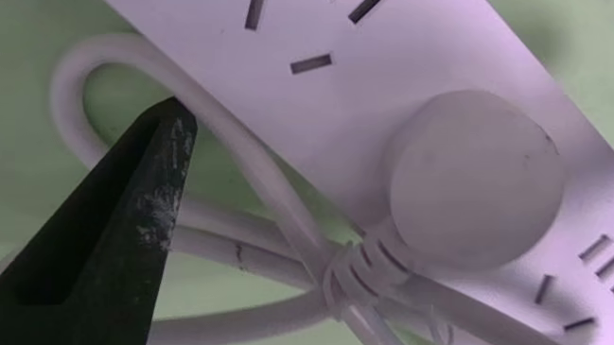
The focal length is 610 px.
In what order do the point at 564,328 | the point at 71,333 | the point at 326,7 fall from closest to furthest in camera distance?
the point at 71,333 → the point at 326,7 → the point at 564,328

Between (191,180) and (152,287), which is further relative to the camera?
(191,180)

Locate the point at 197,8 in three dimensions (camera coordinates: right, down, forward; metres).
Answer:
(-0.017, -0.026, 0.097)

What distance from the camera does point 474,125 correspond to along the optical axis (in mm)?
92

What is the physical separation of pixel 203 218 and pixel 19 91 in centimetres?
4.9

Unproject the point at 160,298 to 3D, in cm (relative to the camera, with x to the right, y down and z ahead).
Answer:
(-3.6, 3.1, 16.1)

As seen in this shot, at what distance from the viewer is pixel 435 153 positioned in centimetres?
9.3

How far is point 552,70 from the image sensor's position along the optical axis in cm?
14.2

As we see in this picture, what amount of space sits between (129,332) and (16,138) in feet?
0.24

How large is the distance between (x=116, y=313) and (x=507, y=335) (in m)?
0.07

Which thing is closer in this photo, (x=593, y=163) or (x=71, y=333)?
(x=71, y=333)

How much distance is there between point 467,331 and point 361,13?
2.45 inches

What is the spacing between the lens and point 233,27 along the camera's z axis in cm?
9.8

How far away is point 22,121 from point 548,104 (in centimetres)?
11.4

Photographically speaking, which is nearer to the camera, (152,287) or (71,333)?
(71,333)

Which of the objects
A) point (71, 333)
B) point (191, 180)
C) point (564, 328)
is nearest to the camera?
point (71, 333)

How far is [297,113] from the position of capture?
10.3 cm

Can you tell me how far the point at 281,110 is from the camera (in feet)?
0.34

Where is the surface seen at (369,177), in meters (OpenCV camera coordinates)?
(0.011, 0.001, 0.107)

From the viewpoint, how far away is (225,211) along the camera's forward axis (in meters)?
0.14

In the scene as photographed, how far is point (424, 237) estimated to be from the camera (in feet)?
0.31

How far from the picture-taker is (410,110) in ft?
0.34

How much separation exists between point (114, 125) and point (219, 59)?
0.177 feet
